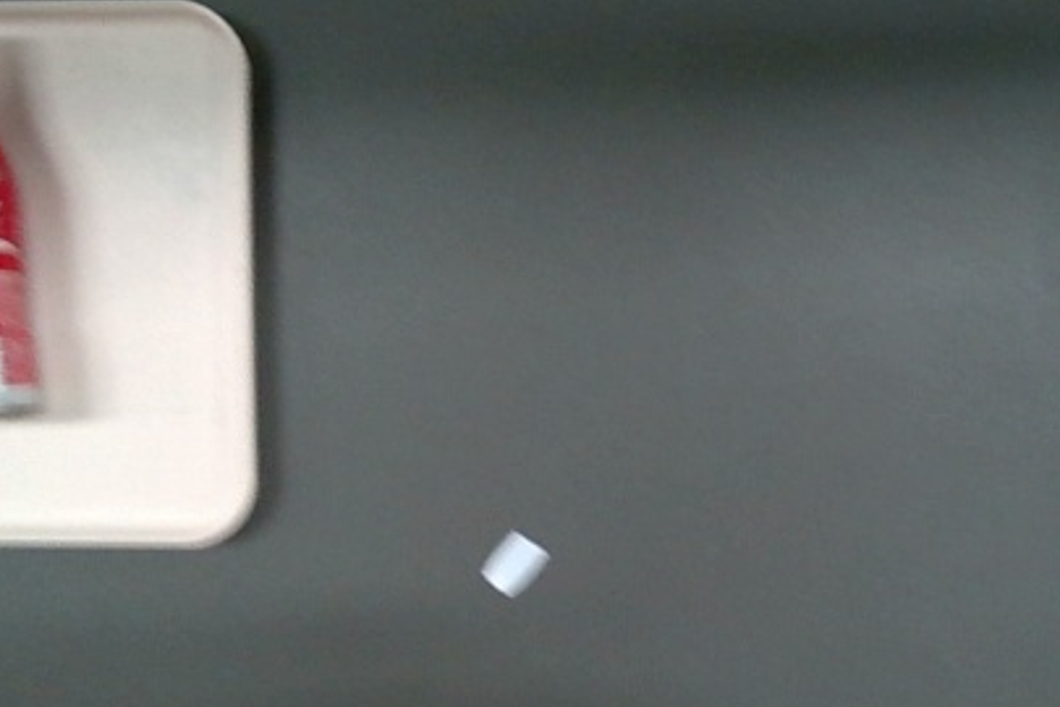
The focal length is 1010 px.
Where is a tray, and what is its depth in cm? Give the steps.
Pixel: (158, 297)
Edge pixels: (26, 3), (26, 543)
Apparent size = 543 − 3 = 540 px
Real size ≈ 26.9 cm
Distance from the camera = focal length × real size / apparent size = 1010 × 26.9 / 540 = 50.3 cm
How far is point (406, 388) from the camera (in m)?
0.504
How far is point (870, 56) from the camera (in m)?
0.496
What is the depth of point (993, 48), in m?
0.495
